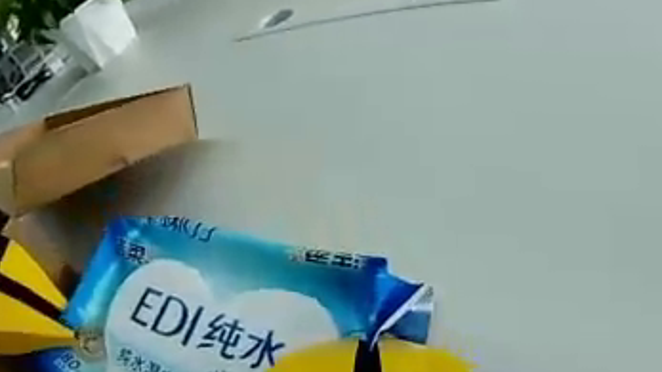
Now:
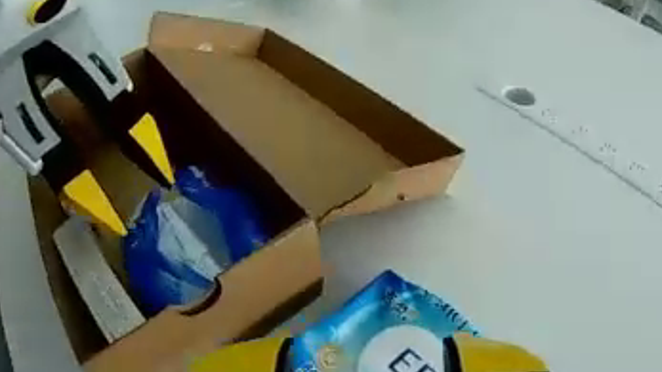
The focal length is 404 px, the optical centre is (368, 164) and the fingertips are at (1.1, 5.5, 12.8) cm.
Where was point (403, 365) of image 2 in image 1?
[145, 310]
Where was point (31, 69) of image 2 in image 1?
out of view
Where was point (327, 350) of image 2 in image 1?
[86, 336]
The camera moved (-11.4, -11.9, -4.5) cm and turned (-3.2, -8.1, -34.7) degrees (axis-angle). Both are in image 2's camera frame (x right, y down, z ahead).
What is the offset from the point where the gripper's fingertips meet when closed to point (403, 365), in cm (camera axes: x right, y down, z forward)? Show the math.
In image 1: (145, 310)
Lens distortion: too large to triangulate
Depth by eye ≈ 21.1 cm
Right of the camera ≈ 2.0 cm
Down from the camera ≈ 11.6 cm
From the fingertips = (right, down, depth) − fingertips = (2.0, 11.6, 21.1) − (1.1, 5.5, 12.8) = (0.9, 6.1, 8.3) cm
Between the fingers? no
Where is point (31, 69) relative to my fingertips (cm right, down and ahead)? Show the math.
In image 1: out of view, so can't triangulate
Depth by eye ≈ 17.5 cm
Right of the camera ≈ -20.3 cm
Down from the camera ≈ -5.7 cm
From the fingertips = (right, down, depth) − fingertips = (-20.3, -5.7, 17.5) − (1.1, 5.5, 12.8) = (-21.4, -11.2, 4.7) cm
Between the fingers? no
